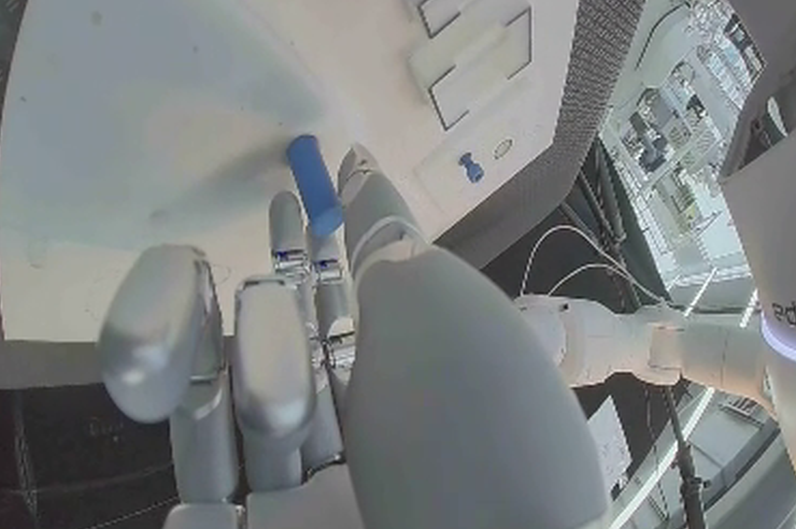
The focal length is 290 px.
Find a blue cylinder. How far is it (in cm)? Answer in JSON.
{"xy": [319, 194], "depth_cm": 12.6}
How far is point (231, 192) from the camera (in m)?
0.142
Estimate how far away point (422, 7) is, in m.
0.108
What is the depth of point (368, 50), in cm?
12.1
